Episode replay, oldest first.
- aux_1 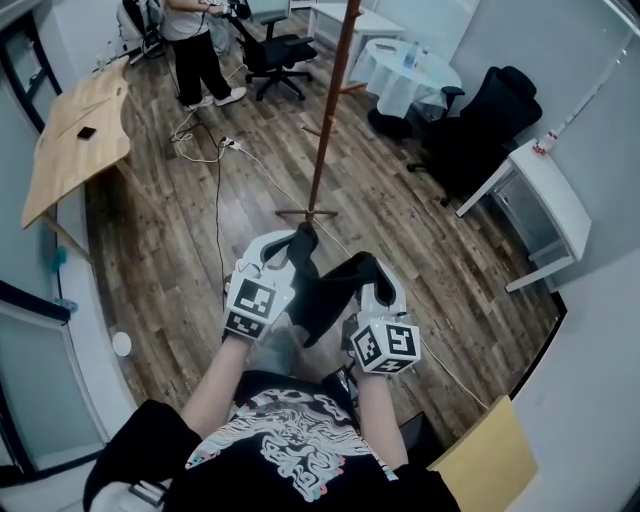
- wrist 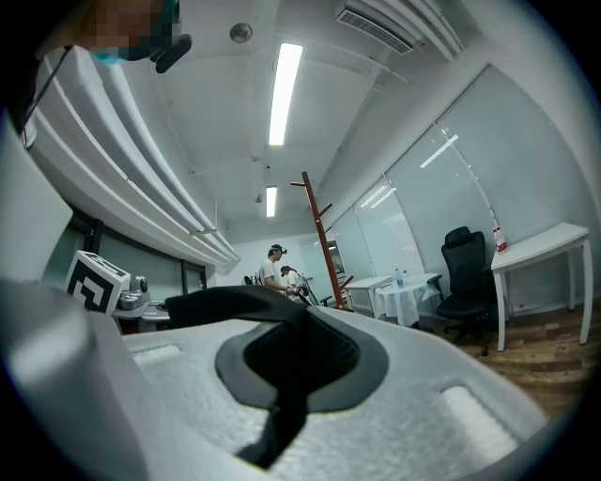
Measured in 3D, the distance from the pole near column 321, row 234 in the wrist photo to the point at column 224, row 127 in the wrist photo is 2.3 m.
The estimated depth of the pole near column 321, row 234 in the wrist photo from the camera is 0.7 m.
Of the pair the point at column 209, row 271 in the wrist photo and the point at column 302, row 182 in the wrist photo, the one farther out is the point at column 302, row 182 in the wrist photo.
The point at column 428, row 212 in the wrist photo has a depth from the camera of 1.5 m.
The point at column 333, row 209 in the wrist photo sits 3.9 m from the camera.
